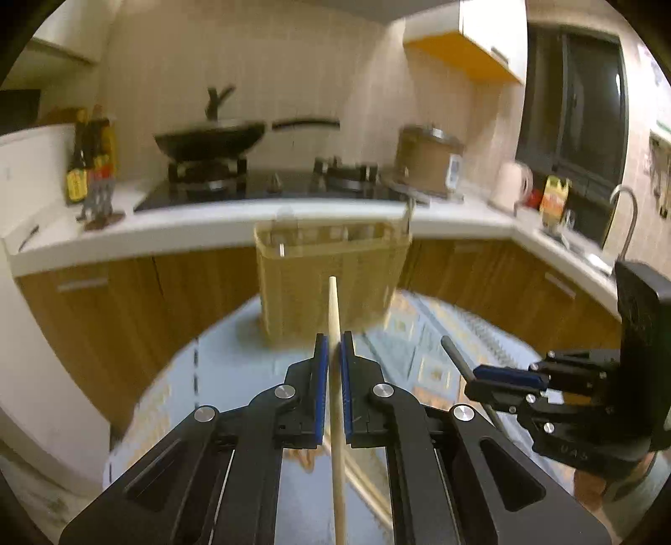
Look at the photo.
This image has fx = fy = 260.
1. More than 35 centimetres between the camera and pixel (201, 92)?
yes
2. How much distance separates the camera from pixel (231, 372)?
27.9 centimetres
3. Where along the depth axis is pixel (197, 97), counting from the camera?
64.7 centimetres
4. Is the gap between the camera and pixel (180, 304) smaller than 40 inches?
yes
